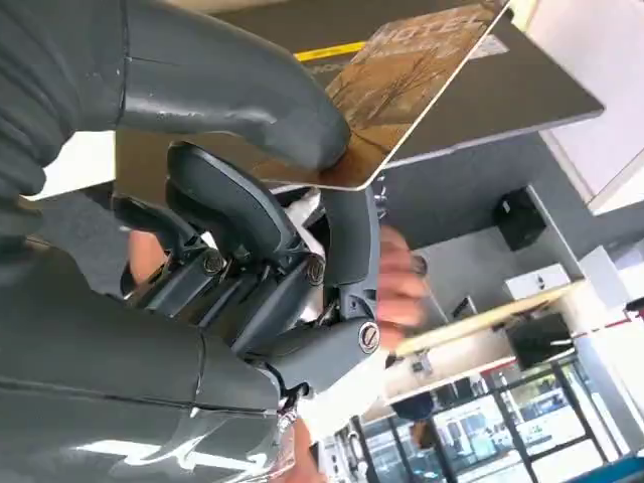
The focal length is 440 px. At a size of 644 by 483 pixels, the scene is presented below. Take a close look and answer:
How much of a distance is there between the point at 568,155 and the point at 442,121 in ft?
1.139

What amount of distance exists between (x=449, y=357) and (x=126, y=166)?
2.829 meters

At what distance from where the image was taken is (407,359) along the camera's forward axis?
9.412 ft

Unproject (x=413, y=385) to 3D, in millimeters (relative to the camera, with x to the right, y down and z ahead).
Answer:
(595, 941, 2800)

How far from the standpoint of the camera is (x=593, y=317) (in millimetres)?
2647

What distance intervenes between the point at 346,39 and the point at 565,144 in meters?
0.358

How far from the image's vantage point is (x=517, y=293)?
2.549 metres

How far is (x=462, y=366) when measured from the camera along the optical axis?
280.3 cm

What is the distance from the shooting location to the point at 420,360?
2.854 m

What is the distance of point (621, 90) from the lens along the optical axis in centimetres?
46.9

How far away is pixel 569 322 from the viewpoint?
275.2 cm

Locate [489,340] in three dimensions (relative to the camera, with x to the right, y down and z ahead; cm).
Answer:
(111.8, 66.1, 284.4)

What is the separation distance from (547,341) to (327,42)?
2871 mm

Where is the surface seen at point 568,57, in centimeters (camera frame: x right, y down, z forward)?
(31.0, -23.1, 53.1)

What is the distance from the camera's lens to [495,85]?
0.349 meters

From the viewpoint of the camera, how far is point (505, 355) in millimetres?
2796
